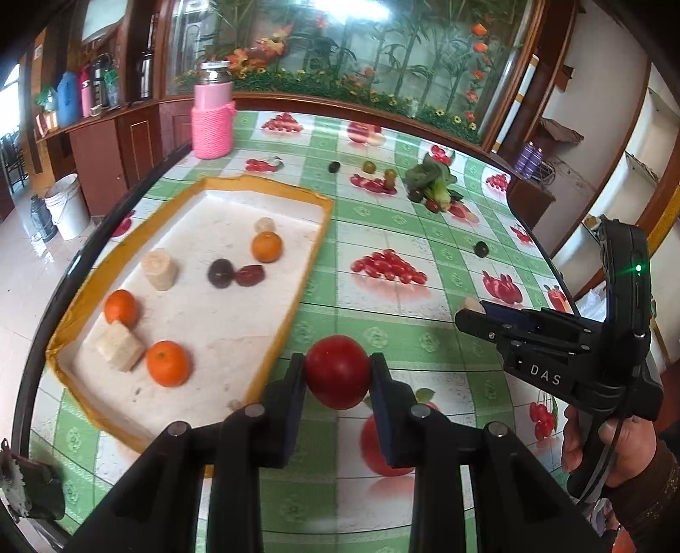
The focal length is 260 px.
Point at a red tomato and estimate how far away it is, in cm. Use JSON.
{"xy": [336, 363], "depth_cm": 10.1}
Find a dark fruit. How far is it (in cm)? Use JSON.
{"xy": [220, 273], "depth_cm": 22.2}
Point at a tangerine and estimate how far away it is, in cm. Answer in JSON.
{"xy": [168, 363], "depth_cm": 15.1}
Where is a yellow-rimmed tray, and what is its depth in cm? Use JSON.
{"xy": [232, 331], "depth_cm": 20.8}
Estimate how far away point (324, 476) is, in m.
0.153
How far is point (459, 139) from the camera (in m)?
1.112
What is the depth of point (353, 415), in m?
0.186
